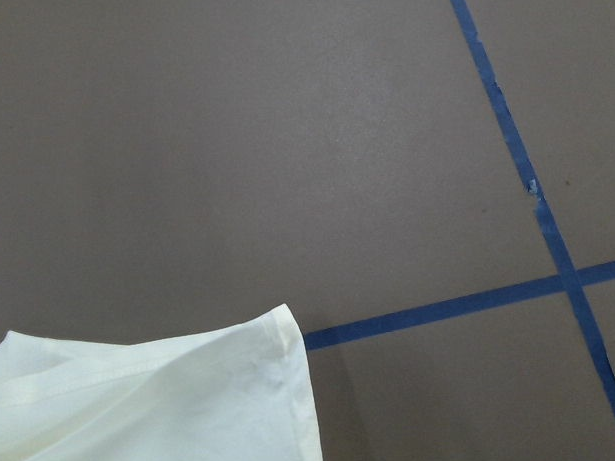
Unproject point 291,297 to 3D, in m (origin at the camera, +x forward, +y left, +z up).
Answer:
(0.273, 0.009, -0.040)

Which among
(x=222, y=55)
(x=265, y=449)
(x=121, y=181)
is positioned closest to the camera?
(x=265, y=449)

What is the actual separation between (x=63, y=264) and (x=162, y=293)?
0.067 meters

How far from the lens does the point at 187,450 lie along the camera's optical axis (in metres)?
0.244

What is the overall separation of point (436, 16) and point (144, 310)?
0.921 feet

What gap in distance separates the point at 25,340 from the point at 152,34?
225 mm

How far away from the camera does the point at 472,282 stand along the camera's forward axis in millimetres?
270

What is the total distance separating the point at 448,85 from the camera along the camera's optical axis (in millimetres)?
312

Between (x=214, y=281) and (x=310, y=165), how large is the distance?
9.5cm

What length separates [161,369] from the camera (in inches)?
10.04

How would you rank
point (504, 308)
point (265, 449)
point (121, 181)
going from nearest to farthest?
1. point (265, 449)
2. point (504, 308)
3. point (121, 181)

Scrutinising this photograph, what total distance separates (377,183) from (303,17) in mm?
140

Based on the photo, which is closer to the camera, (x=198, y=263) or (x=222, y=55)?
(x=198, y=263)

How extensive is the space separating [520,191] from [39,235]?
30.4cm

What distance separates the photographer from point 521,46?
0.318 m

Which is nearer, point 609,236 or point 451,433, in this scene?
point 451,433

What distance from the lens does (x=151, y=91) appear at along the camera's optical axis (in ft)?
1.061

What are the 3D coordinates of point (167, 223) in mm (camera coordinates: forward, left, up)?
(292, 88, 4)

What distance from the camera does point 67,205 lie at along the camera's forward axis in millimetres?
300

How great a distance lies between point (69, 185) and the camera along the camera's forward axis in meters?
0.304

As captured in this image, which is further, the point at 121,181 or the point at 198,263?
the point at 121,181

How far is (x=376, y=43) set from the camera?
32.5 cm

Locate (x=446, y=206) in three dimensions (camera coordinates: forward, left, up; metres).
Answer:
(0.285, -0.086, 0.015)
